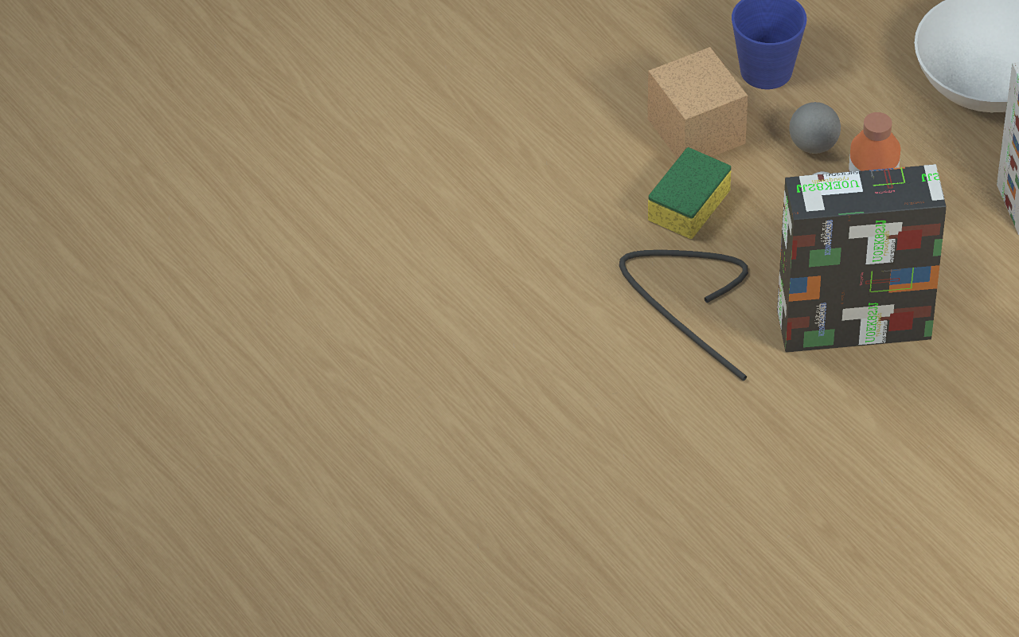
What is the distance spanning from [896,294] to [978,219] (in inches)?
8.67

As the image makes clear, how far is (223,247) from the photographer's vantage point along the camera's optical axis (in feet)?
12.82

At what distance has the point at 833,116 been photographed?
395.2cm

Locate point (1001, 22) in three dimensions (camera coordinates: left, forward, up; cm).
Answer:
(-55.7, 407.3, 33.5)

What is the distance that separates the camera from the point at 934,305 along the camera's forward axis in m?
3.76

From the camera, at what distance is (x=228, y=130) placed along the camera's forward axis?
4.02 m

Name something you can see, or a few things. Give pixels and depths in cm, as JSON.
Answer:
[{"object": "box", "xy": [860, 257], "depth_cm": 369.4}]

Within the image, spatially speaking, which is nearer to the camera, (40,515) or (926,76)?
(40,515)

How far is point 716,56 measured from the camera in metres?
3.97

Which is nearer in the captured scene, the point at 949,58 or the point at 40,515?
the point at 40,515

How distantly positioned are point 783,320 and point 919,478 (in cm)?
23.2

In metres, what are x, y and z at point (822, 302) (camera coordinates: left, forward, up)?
(-0.326, 3.742, 0.017)

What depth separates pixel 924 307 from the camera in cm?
376.5

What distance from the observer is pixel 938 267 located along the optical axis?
146.37 inches

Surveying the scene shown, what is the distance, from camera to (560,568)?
3621 millimetres

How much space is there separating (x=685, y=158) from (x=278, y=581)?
0.69 metres

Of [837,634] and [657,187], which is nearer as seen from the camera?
[837,634]

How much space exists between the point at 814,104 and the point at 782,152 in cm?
6.7
